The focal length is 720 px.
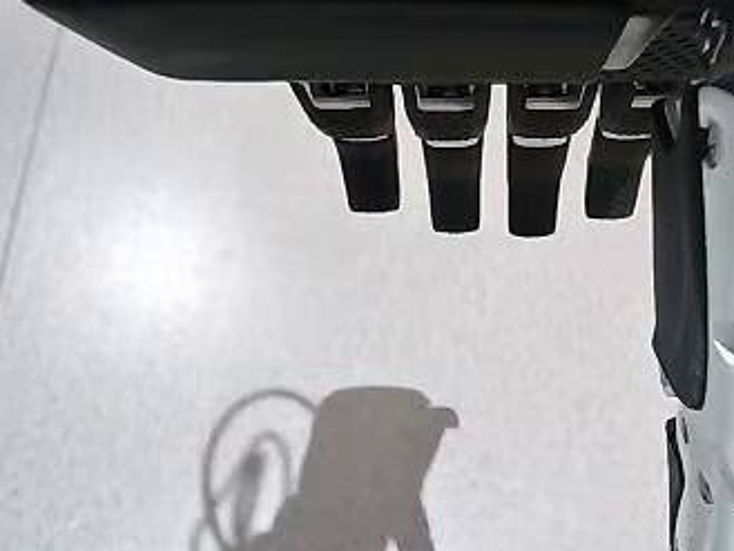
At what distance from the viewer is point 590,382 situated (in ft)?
1.91

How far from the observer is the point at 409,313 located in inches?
23.50

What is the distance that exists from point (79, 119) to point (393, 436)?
0.37 metres

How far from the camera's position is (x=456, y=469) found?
0.55 meters

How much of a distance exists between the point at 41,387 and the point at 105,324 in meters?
0.06

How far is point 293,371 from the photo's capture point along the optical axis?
22.43 inches

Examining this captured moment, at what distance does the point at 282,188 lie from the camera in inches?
25.10

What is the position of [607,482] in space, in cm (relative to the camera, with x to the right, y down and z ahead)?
(18.8, 16.4, 54.6)

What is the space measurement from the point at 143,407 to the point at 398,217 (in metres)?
0.24

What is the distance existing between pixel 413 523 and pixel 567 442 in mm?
136

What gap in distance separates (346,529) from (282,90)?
1.258ft

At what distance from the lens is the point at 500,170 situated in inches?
25.99

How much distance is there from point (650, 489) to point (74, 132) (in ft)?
1.80

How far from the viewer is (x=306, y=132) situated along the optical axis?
66.2 cm

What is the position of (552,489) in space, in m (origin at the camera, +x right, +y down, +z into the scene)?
(0.142, 0.165, 0.542)

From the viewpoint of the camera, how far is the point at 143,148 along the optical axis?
2.121 feet

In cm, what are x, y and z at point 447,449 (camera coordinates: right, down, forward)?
(6.2, 13.3, 55.1)

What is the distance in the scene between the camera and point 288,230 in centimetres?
62.1
